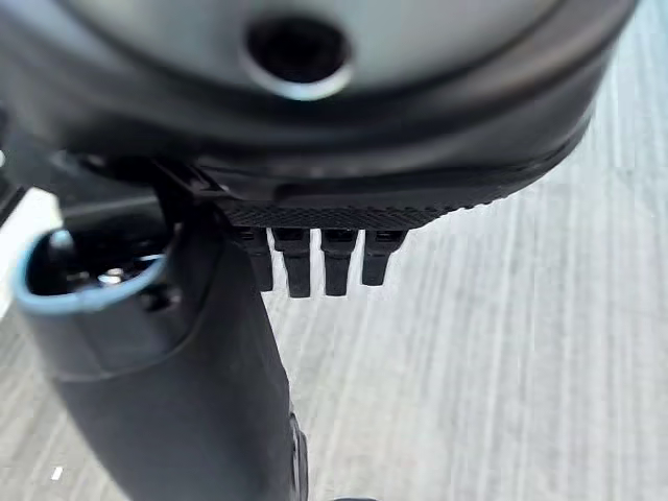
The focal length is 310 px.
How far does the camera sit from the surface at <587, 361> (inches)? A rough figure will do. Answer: Approx. 20 in
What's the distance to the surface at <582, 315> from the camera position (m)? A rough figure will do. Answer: Approx. 0.55 m
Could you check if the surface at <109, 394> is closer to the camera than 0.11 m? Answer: Yep
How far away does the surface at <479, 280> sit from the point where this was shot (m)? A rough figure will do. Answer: Approx. 0.61 m
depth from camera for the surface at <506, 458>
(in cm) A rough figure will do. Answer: Approx. 50 cm
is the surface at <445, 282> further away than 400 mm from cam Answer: Yep
